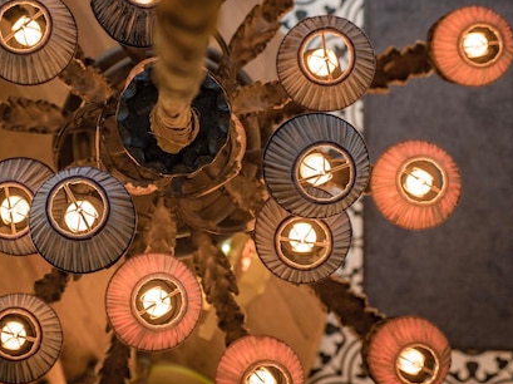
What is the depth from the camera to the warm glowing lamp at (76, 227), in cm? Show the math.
Edge pixels: (28, 220), (136, 220)
Actual size parallel to the image plane ≈ 15.8 cm
Size in the image = 136 - 28 = 108 px
Focal length ≈ 770 px
Depth = focal length · actual size / size in the image = 770 · 15.8 / 108 = 112.6 cm
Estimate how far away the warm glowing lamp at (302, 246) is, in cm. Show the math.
Edge pixels: (253, 240), (352, 240)
Actual size parallel to the image plane ≈ 16.1 cm
Size in the image = 352 - 253 = 99 px
Depth = focal length · actual size / size in the image = 770 · 16.1 / 99 = 125.2 cm
